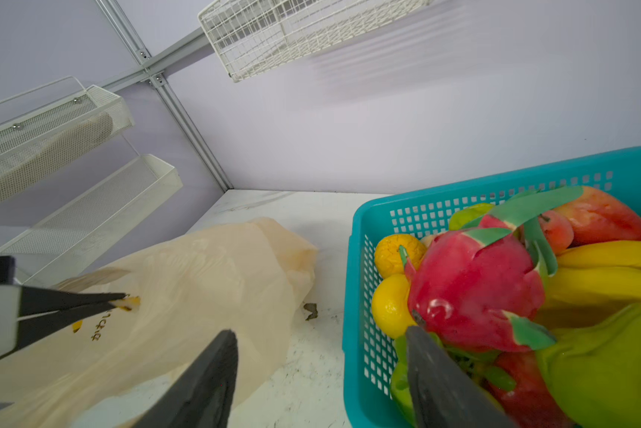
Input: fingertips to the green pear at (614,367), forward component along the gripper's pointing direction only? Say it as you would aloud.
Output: three centimetres
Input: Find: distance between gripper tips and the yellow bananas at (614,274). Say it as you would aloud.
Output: twenty-seven centimetres
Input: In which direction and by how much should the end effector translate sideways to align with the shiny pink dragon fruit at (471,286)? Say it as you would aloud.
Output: twelve centimetres to the right
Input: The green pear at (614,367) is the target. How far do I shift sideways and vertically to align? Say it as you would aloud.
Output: nineteen centimetres to the right, then seven centimetres down
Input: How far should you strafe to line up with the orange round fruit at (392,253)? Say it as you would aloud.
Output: ten centimetres to the right
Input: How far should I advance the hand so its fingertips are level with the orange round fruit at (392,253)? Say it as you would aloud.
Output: nineteen centimetres
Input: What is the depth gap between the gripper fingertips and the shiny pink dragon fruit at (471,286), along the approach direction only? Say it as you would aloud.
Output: eight centimetres
